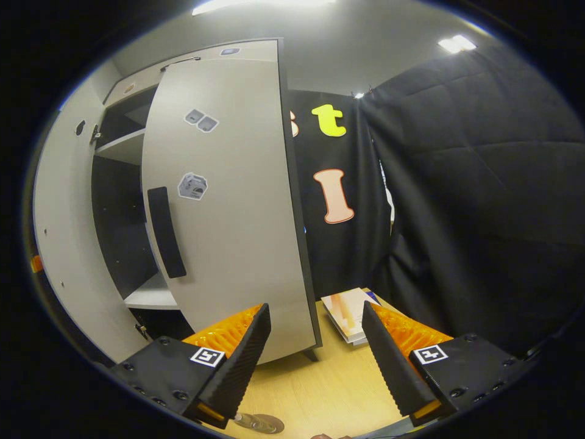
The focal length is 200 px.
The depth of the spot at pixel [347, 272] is 97.0 cm.
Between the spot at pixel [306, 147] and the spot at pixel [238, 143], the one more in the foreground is the spot at pixel [238, 143].
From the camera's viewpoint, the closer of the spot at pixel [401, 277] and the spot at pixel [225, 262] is the spot at pixel [225, 262].
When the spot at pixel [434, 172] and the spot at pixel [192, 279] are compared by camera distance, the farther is the spot at pixel [434, 172].
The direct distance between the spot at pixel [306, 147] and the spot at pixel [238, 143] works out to 71.8 cm.
